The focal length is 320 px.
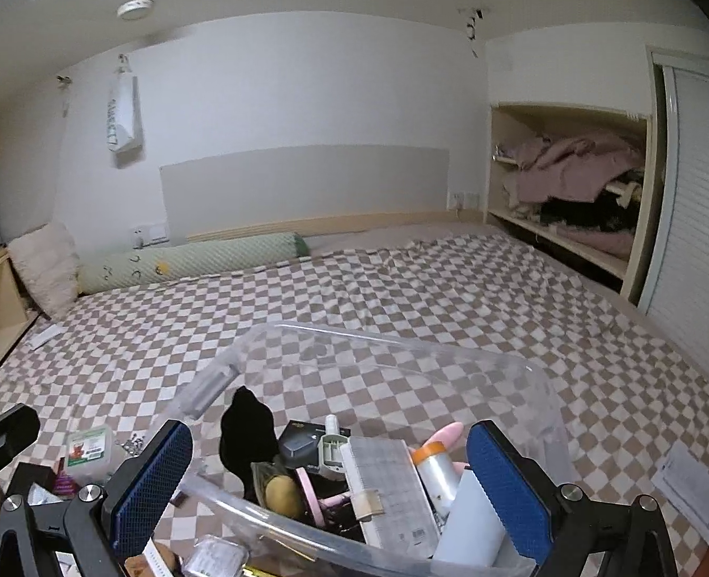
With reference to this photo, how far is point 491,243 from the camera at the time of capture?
1.214 metres

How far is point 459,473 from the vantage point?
338mm

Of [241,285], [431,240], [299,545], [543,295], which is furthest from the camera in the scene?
[431,240]

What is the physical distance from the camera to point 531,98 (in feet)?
3.238

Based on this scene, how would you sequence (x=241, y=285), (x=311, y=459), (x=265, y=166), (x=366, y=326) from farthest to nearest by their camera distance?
1. (x=265, y=166)
2. (x=241, y=285)
3. (x=366, y=326)
4. (x=311, y=459)

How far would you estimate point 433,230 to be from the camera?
4.348 feet

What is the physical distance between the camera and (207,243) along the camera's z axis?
3.611 ft

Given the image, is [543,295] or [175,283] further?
[175,283]

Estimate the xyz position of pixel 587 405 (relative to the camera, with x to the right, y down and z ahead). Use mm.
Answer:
(460, 206, 483)

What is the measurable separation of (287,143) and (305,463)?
3.539 feet

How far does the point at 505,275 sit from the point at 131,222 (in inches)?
53.76

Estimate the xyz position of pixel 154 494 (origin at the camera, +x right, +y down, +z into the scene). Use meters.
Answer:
(-0.059, 0.059, 0.068)

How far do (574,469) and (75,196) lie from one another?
5.536 ft

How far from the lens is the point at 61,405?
47.3 centimetres

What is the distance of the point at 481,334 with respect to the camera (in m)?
0.723

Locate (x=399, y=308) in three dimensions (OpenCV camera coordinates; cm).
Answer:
(11.7, 5.1, 83.5)

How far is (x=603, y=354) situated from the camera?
0.614m

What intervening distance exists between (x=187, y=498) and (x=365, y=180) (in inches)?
47.20

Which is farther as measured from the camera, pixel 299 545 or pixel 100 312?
pixel 100 312

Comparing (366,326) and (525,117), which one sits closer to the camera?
(366,326)

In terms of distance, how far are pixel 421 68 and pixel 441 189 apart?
1.800ft

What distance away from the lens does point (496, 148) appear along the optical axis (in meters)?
1.307

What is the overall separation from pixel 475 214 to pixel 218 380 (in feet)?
4.625
